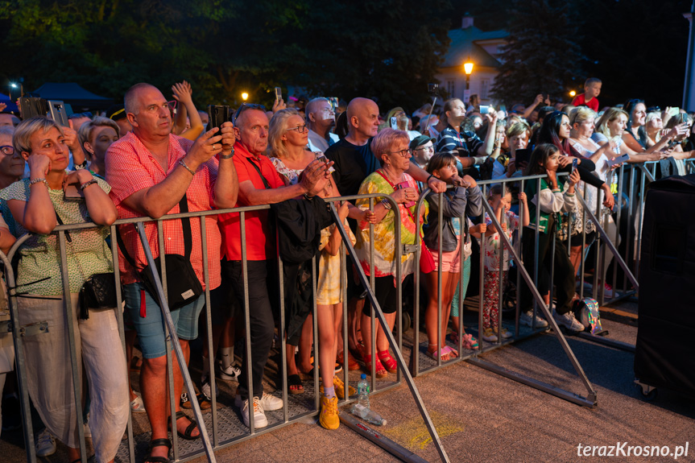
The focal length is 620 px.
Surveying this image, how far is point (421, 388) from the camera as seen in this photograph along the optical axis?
4465 millimetres

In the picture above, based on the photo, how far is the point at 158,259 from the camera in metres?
3.34

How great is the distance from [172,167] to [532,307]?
12.9ft

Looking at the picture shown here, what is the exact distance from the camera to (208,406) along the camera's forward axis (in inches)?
163

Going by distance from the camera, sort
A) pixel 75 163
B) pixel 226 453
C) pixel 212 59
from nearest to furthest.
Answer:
pixel 226 453 → pixel 75 163 → pixel 212 59

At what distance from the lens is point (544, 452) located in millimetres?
3574

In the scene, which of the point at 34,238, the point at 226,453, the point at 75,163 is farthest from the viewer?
the point at 75,163

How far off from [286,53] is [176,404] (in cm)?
2885

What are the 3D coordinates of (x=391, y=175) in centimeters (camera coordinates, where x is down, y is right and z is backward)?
(-41, 32, -453)

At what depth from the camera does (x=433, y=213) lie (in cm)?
478

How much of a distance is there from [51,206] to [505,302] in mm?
4339

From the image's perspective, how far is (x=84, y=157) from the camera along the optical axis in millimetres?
4539

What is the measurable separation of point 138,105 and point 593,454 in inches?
128

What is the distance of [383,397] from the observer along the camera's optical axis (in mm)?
4336

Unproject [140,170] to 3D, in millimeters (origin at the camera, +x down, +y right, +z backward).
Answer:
(-330, -1115, -3330)

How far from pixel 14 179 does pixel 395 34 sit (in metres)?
31.1

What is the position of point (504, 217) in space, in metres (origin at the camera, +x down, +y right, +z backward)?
(-0.12, 1.34, -5.26)

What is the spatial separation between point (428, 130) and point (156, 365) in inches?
249

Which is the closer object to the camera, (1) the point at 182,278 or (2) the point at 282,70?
(1) the point at 182,278

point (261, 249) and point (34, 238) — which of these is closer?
point (34, 238)

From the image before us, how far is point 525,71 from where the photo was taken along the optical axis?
39188mm

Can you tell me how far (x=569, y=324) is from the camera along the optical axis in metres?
5.54

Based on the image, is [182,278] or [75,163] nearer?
[182,278]
